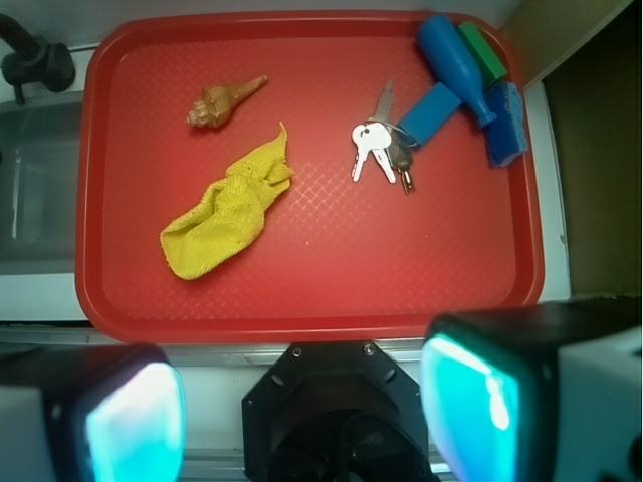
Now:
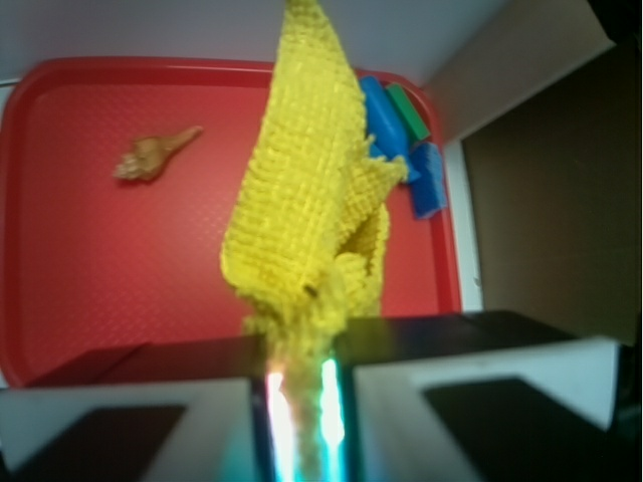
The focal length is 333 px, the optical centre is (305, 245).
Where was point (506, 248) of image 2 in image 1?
[597, 197]
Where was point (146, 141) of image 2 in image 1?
[214, 88]
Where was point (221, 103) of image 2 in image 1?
[286, 54]
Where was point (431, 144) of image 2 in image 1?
[510, 84]
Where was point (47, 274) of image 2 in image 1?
[127, 215]
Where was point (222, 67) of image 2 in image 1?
[287, 18]
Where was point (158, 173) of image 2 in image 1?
[226, 120]
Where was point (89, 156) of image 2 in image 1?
[165, 108]
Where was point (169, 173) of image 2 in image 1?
[236, 121]
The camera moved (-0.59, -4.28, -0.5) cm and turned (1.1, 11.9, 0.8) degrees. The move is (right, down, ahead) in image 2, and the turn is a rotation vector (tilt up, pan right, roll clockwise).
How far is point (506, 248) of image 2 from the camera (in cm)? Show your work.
In image 1: (597, 197)
Lens distortion: too large to triangulate
Depth by eye ≈ 32.6 cm
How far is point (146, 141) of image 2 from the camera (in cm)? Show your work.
In image 1: (214, 88)
Lens distortion: small
Corrected for the turn = (214, 88) rotated by (-1.1, -11.9, -0.8) degrees = (133, 85)
Parallax in y = 85 - 141 = -56 px
Pixels from centre = 85 - 245 = -160 px
Depth = (focal length * move down - pixels from centre * move ahead) / parallax = (333 * (-4.28) - (-160) * (-0.5)) / (-56) = (-1425.24 - 80) / (-56) = -1505.24 / (-56) = 26.9 cm
